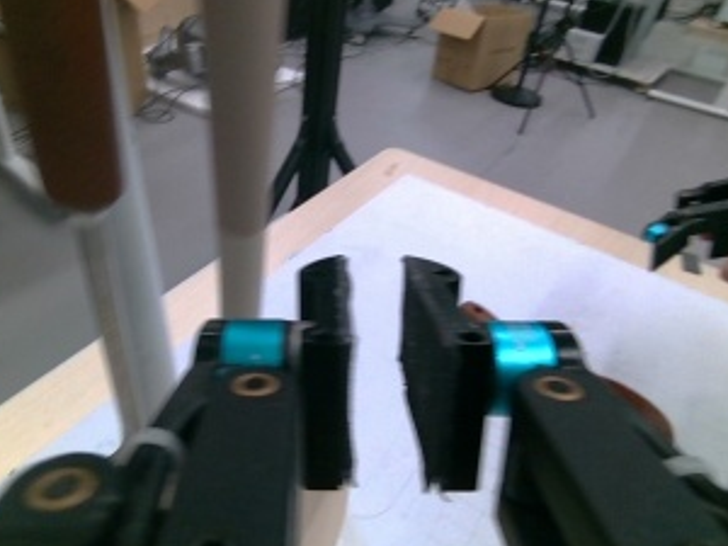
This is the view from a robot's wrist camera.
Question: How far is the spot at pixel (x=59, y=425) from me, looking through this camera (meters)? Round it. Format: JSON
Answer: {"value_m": 0.39}

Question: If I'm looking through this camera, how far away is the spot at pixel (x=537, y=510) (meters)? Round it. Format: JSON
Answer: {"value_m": 0.07}

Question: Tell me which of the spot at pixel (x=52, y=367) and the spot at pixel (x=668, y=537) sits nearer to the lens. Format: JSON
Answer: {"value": "spot at pixel (x=668, y=537)"}

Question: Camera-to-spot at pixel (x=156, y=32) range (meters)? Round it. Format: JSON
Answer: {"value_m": 2.65}

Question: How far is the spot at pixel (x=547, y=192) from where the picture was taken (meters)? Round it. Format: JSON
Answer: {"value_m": 2.14}

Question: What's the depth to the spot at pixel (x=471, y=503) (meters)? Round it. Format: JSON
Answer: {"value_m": 0.39}

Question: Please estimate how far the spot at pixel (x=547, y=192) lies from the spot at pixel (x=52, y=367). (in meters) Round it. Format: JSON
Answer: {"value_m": 1.82}

